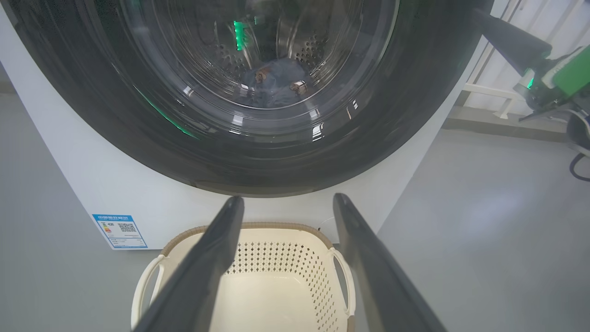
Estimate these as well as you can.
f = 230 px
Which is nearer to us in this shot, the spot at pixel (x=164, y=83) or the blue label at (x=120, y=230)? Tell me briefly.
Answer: The closer one is the spot at pixel (x=164, y=83).
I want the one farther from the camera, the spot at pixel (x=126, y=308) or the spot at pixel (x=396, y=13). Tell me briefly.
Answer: I think the spot at pixel (x=126, y=308).
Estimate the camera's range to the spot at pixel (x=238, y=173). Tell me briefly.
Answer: The spot at pixel (x=238, y=173) sits about 318 mm away.
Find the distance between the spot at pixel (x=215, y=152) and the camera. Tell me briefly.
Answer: Maybe 302 mm.
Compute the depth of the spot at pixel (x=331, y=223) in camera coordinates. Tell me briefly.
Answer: I'd estimate 468 mm.
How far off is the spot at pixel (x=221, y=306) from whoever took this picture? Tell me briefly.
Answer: 405 mm.
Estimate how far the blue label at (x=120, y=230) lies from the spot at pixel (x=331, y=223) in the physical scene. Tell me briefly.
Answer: approx 405 mm
